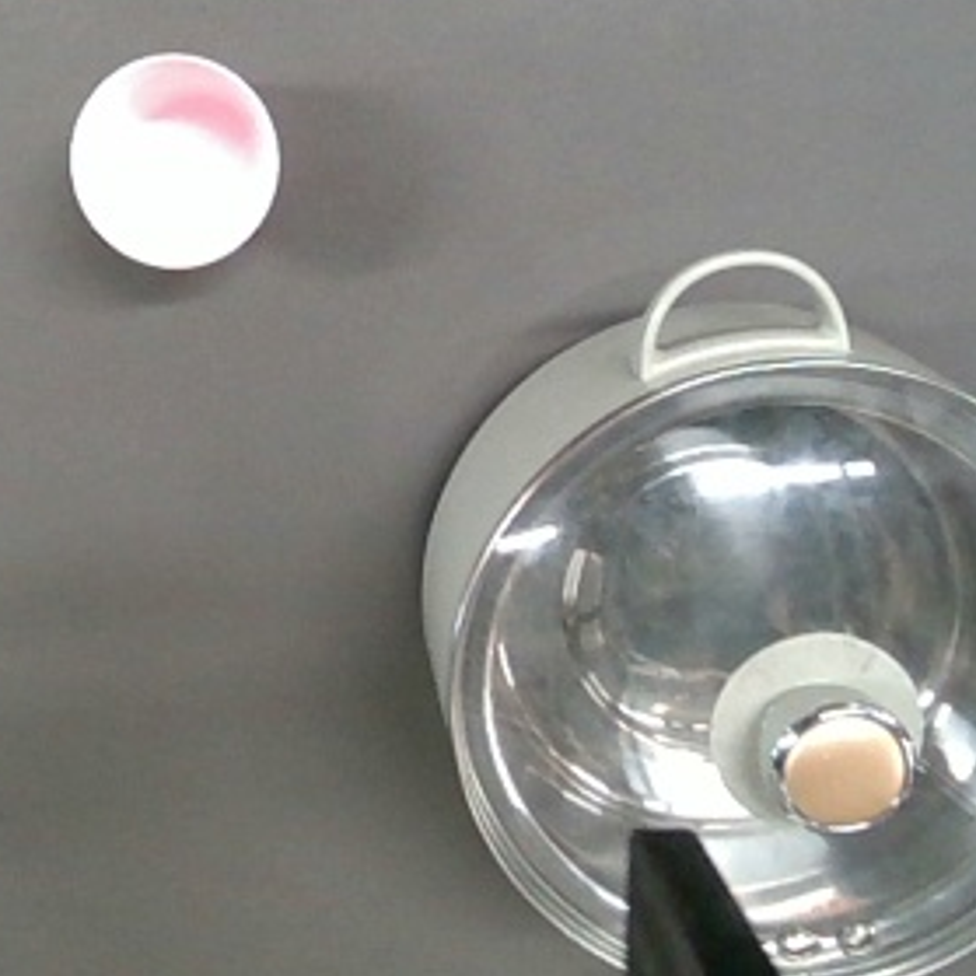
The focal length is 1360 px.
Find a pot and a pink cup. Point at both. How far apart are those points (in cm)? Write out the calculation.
Pot: pixel (771, 680), depth ≈ 43.6 cm
Pink cup: pixel (176, 162), depth ≈ 53.6 cm
Gap across the image ≈ 27.3 cm
Depth gap = 53.6 - 43.6 = 10.0 cm
Total distance = √(gap across the image² + depth gap²) = √(27.3² + 10.0²) = 29.1 cm
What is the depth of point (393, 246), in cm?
57.9
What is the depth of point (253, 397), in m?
0.594
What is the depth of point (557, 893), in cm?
49.5
